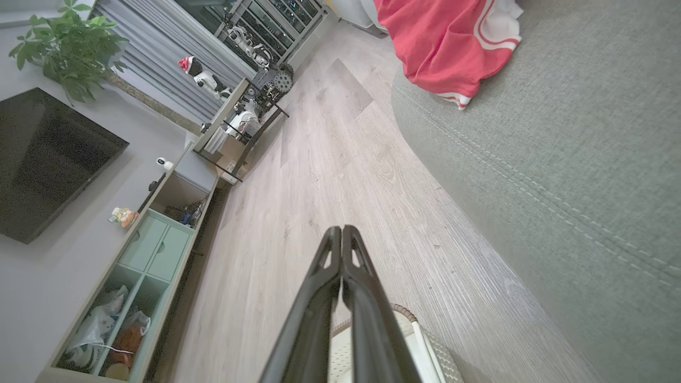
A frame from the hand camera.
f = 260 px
(1) Quick one: depth of the point at (109, 92) in cm? Leave out the unit.
Solution: 268.4
(2) I need to know which is nearer the camera, the point at (344, 193) or the point at (550, 52).
Solution: point at (550, 52)
(3) Next: the point at (606, 128) or the point at (549, 69), which is closer to the camera?
Solution: point at (606, 128)
(4) depth of the point at (472, 72)
Measure in cm. Leave out the unit.
Solution: 26.3
(5) From where this photo was taken, how far away is the point at (532, 53) in cm? Leave out the unit.
Solution: 22.7
